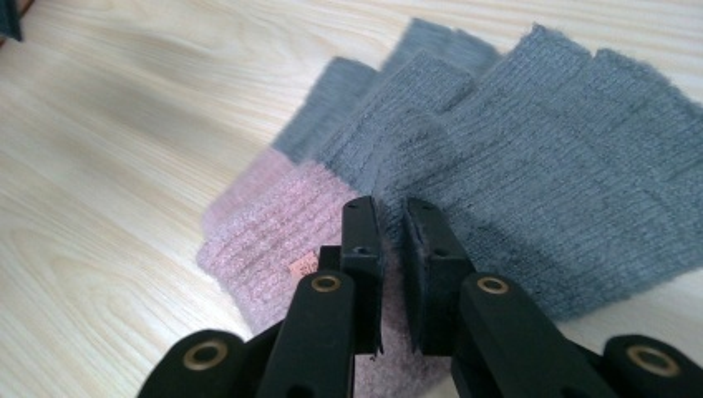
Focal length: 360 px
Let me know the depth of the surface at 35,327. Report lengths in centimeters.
20.1cm.
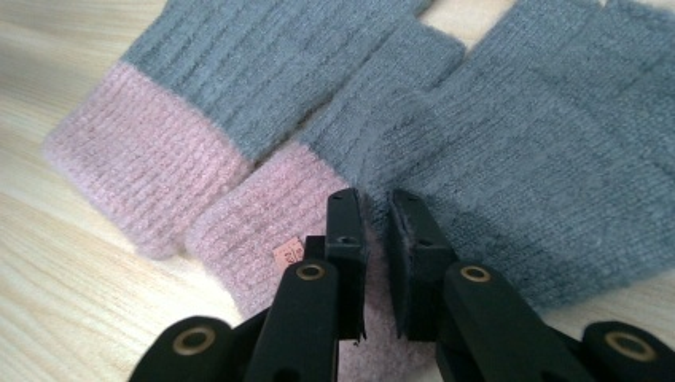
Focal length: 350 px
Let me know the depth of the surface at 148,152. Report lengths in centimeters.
12.9cm.
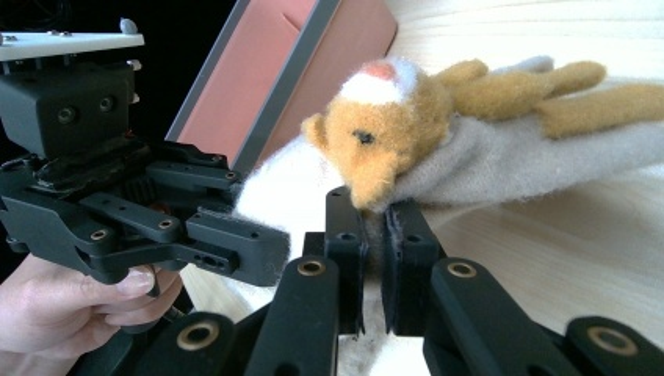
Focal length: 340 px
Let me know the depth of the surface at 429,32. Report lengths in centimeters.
29.0cm.
